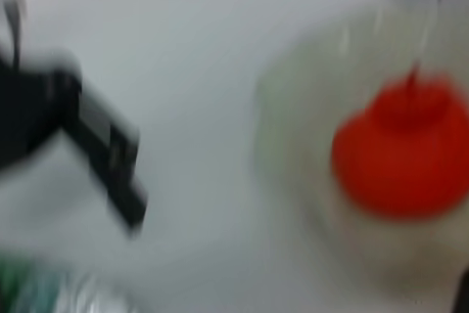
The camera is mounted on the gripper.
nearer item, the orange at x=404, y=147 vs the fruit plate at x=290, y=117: the orange
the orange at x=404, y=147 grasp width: 9 cm
